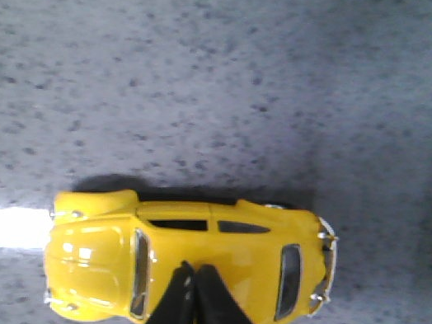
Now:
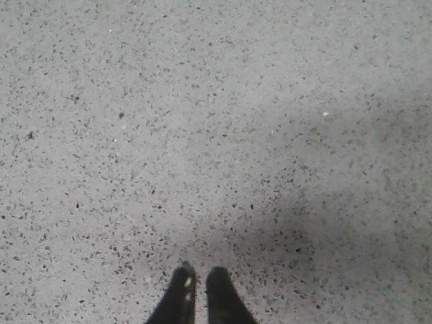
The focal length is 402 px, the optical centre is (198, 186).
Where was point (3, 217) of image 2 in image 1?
[8, 81]
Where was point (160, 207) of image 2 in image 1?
[262, 109]
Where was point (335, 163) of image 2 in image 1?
out of view
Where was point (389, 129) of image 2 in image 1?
out of view
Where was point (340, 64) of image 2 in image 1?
out of view
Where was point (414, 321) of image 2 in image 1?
out of view
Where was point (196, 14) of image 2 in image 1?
out of view
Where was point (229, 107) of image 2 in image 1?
out of view
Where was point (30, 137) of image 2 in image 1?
out of view
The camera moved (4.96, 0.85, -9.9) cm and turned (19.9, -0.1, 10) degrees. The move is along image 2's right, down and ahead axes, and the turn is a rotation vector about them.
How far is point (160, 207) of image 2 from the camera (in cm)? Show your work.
In image 1: (262, 109)
Lens distortion: small
With the camera's turn undone = (262, 109) rotated by (-19.9, 0.1, -10) degrees = (260, 239)
Shift in x = 260 − 160 = 100 px
Pixels from centre = 260 − 198 = 62 px
Depth = (focal length × move right − pixels from centre × move ahead) ÷ shift = (402 × 4.96 − 62 × (-9.9)) ÷ 100 = (1993.92 − (-613.8)) ÷ 100 = 2607.72 ÷ 100 = 26.1 cm
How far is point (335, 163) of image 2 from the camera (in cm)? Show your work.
In image 1: out of view, so can't triangulate
Depth by eye ≈ 27.2 cm
